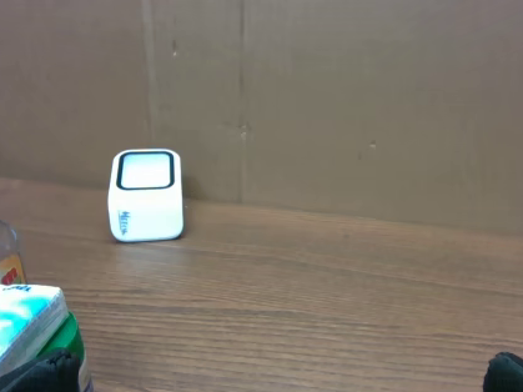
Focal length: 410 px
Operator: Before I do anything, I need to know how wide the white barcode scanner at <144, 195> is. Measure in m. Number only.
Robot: 0.088
